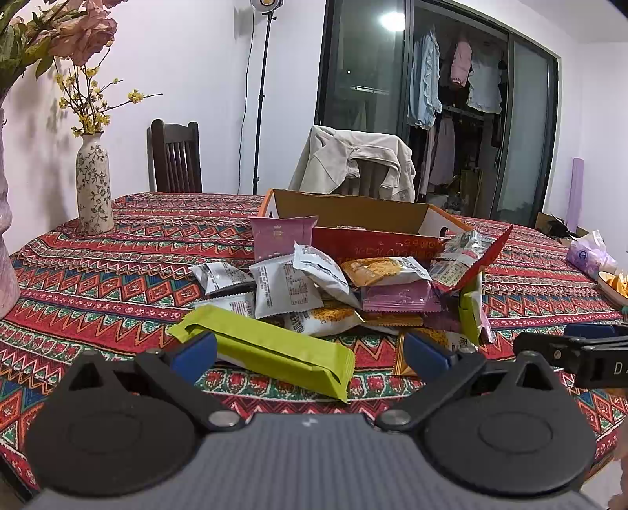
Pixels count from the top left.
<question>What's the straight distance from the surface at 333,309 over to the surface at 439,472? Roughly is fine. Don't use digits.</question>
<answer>Twenty-three centimetres.</answer>
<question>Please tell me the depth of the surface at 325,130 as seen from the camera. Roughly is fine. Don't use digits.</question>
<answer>One hundred twenty-six centimetres.</answer>
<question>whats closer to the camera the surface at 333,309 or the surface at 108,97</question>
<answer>The surface at 333,309.</answer>
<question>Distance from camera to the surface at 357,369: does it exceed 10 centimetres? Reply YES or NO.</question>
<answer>YES.</answer>
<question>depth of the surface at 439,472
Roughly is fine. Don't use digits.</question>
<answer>Four centimetres.</answer>
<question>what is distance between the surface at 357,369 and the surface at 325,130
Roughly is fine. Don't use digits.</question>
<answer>One hundred twenty-four centimetres.</answer>
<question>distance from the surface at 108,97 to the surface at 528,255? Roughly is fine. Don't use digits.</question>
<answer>One hundred fourteen centimetres.</answer>
